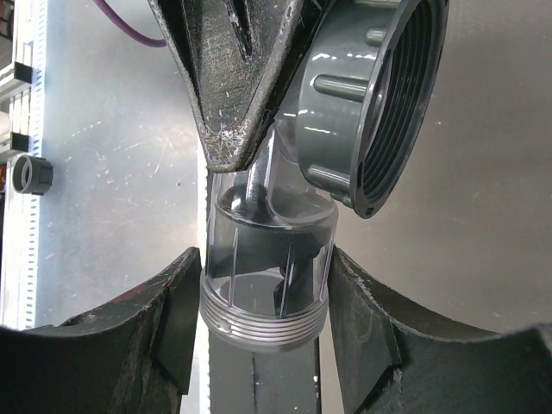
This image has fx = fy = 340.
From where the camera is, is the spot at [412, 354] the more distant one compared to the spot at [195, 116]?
No.
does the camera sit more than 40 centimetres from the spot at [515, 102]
No.
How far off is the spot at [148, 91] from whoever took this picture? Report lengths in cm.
About 41.1 centimetres.
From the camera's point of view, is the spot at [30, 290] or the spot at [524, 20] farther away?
The spot at [30, 290].
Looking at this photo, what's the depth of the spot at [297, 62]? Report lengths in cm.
About 8.2 centimetres.
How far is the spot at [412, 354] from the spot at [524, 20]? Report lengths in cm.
About 26.3 centimetres.
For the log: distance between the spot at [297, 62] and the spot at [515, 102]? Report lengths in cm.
About 21.1 centimetres.
